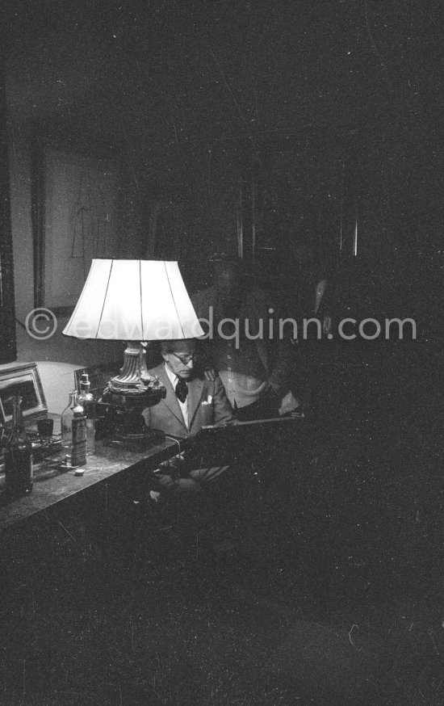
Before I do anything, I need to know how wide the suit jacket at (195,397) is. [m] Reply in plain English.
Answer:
Measured across, the suit jacket at (195,397) comes to 0.45 m.
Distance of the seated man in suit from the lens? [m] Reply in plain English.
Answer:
The distance between the lens and the seated man in suit is 4.00 m.
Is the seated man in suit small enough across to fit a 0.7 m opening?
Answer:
Yep
